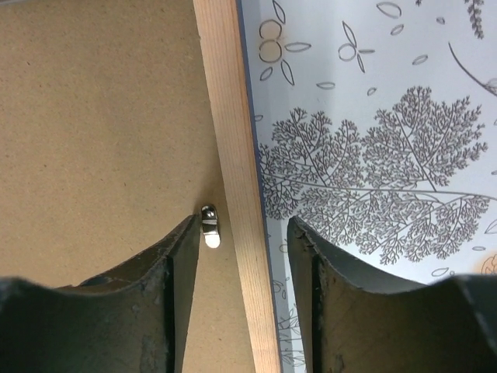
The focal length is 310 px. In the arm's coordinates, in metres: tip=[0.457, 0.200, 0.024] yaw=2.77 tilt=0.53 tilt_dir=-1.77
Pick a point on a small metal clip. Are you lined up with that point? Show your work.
Small metal clip: pixel (210, 214)
Where the gripper would land: (242, 223)
Offset right in the picture ≈ -0.016 m
Offset up in the picture ≈ 0.003 m
Picture right, in the arm's axes = (cos(yaw), sin(yaw)) = (cos(2.77), sin(2.77)) = (-0.932, 0.363)
Picture up, in the arm's axes = (-sin(yaw), cos(yaw)) = (-0.363, -0.932)
Move = offset right × picture right + offset up × picture up = -0.016 × (-0.932, 0.363) + 0.003 × (-0.363, -0.932) = (0.014, -0.009) m
Target = tip + move = (0.457, 0.200) + (0.014, -0.009) = (0.471, 0.191) m
Distance to move = √(0.014² + (-0.009)²) = 0.017 m
Lined up (within 0.02 m)? 0.017 < 0.02, so yes
